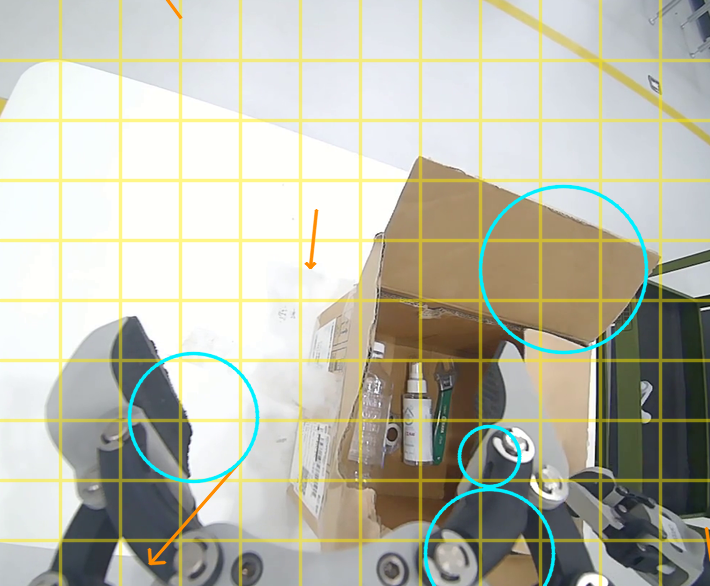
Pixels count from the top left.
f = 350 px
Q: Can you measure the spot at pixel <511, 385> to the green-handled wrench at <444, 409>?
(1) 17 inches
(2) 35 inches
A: 1
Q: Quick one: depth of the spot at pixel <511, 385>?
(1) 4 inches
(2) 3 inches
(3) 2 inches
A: 1
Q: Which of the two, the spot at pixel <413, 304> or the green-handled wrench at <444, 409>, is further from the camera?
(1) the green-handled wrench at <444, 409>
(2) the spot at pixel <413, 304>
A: 1
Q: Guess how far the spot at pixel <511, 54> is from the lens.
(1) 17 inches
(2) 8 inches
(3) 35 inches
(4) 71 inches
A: 4
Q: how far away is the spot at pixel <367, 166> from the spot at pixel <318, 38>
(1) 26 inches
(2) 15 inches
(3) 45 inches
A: 3
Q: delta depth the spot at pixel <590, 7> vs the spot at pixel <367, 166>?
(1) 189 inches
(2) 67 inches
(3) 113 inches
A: 2
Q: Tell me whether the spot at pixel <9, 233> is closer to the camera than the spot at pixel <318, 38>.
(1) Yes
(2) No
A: 1
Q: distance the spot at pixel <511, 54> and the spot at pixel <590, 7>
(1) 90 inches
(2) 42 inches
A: 2
